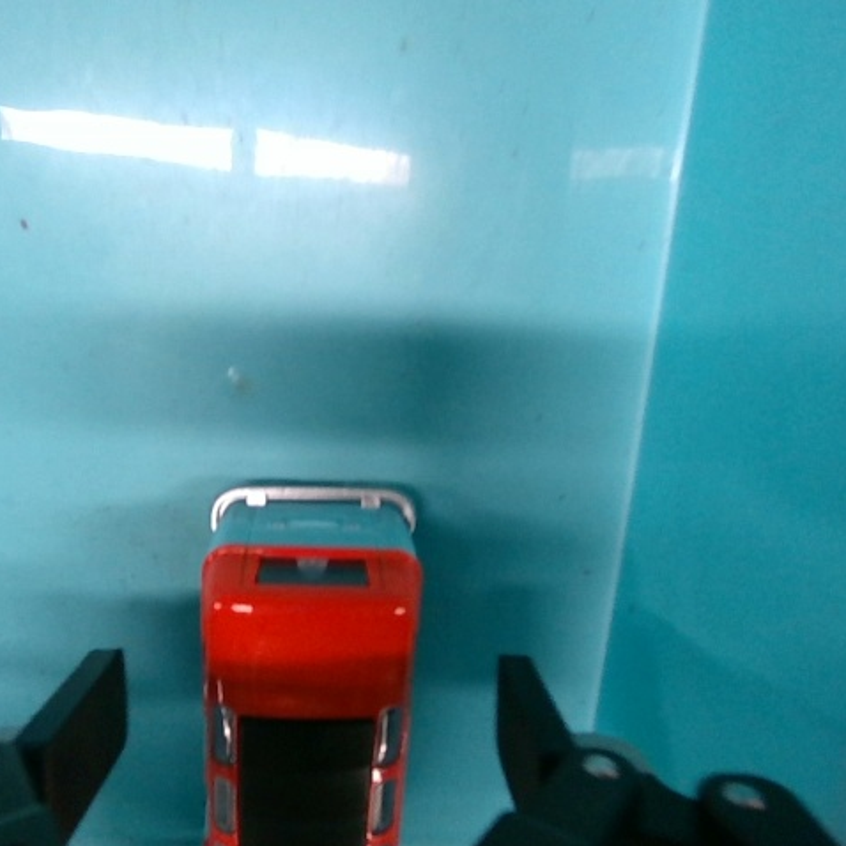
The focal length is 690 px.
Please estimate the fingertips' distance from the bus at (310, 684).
3.0 centimetres
